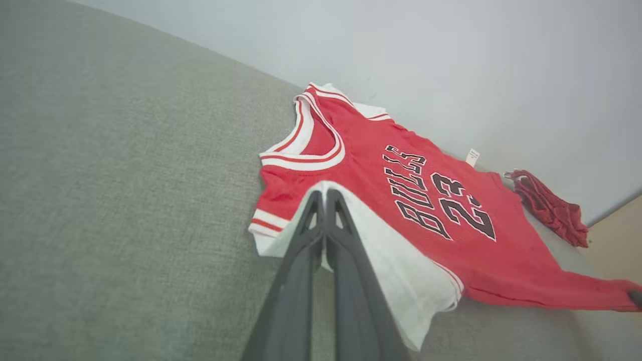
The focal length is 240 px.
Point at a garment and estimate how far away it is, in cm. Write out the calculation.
Position in the image: (558, 213)
Edges: (539, 219), (557, 196)
Size in pixels = √((557 − 539)² + (219 − 196)²) = 29 px
Actual size ≈ 5.5 cm
Distance = focal length × actual size ÷ size in pixels = 240 × 5.5 ÷ 29 = 45.5 cm
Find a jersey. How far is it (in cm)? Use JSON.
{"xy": [447, 203], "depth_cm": 30.8}
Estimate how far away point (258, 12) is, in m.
0.482
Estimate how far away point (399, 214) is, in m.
0.248
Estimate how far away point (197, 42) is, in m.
0.505
